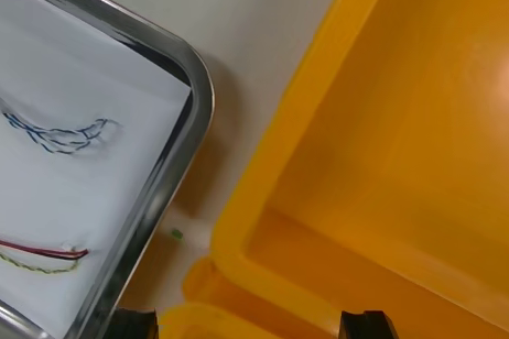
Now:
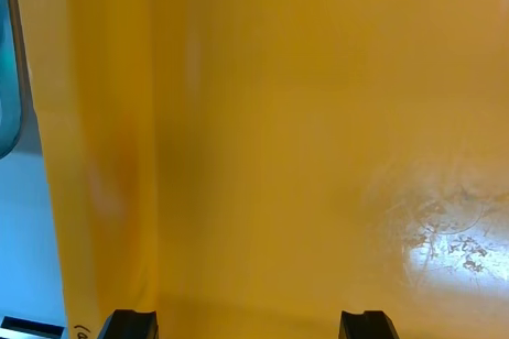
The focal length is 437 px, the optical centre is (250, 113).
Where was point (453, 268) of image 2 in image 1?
out of view
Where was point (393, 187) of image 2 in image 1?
out of view
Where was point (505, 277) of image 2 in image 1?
out of view
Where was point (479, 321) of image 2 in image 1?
out of view
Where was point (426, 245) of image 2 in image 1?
out of view
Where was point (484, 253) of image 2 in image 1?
out of view
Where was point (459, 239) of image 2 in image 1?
out of view
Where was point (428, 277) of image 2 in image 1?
out of view
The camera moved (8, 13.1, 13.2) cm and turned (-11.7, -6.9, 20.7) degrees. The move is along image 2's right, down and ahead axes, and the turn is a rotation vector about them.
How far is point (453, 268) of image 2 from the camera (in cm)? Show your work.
In image 1: out of view, so can't triangulate
Estimated depth ≈ 23.2 cm
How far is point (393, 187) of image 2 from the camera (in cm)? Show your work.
In image 1: out of view, so can't triangulate
Estimated depth ≈ 21.6 cm
